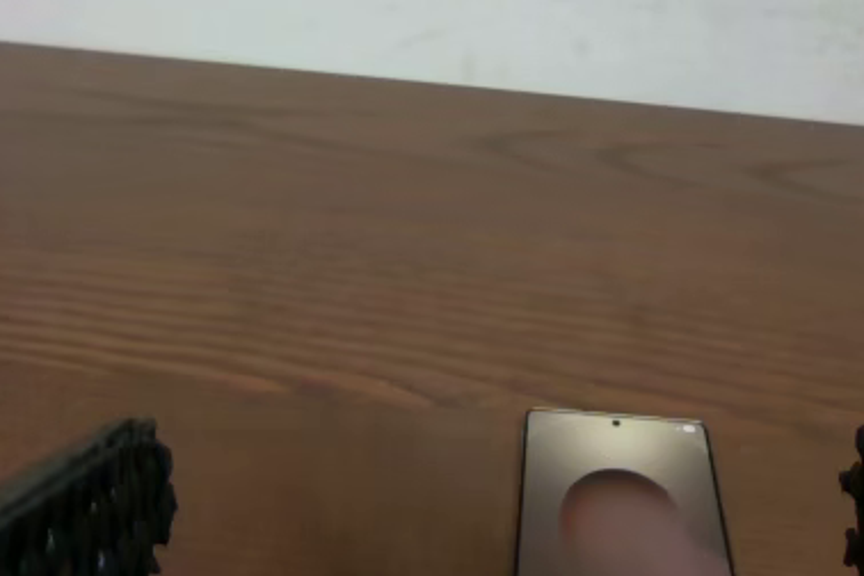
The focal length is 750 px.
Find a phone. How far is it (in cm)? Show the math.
Position in the image: (620, 529)
Edges: (520, 510), (721, 510)
Apparent size = 721 − 520 = 201 px
Actual size ≈ 7.5 cm
Distance from the camera = focal length × actual size ÷ apparent size = 750 × 7.5 ÷ 201 = 28.0 cm
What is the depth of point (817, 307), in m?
0.403
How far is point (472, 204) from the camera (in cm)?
45.5
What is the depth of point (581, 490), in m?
0.282
